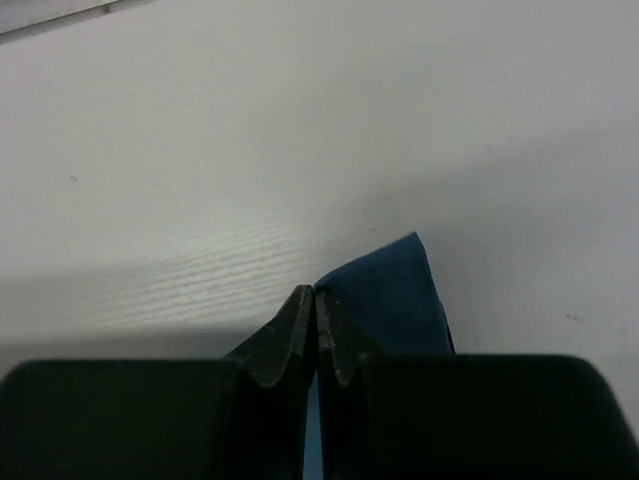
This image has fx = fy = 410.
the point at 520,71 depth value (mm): 233
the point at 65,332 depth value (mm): 233
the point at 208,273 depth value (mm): 232
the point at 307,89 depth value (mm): 235
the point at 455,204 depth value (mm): 231
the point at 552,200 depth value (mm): 230
